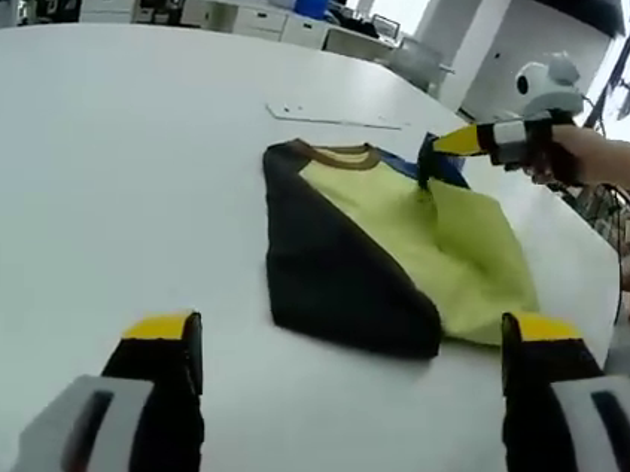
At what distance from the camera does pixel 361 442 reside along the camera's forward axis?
16.8cm

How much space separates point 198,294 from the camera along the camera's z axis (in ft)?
0.71

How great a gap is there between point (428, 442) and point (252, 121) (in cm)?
43.6

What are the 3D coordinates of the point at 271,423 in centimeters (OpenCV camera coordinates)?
(-2.9, 11.5, 16.6)

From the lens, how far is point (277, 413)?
0.564 feet

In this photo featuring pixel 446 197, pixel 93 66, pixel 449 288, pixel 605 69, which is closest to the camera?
pixel 449 288

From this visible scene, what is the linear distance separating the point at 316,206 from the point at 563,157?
265 millimetres

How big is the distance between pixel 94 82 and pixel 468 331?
23.58 inches

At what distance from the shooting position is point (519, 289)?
0.26m

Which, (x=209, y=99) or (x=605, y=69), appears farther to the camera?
(x=605, y=69)

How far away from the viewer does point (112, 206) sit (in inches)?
9.36

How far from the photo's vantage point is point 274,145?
0.37 m

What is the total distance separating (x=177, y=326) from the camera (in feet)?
0.32

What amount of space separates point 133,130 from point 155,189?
120mm

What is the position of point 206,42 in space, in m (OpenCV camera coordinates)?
(-0.303, -0.492, 0.679)

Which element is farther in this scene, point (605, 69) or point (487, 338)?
point (605, 69)

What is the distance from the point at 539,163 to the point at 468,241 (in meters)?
0.12

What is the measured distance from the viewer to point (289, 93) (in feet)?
1.82

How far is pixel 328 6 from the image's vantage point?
212.5cm

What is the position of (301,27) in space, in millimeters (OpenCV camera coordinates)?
(-138, -1549, 1990)

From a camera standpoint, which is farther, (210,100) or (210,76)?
(210,76)

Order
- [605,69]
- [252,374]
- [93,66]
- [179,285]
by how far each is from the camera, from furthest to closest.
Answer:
[605,69] > [93,66] > [179,285] > [252,374]

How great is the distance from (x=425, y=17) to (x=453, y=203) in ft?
15.24
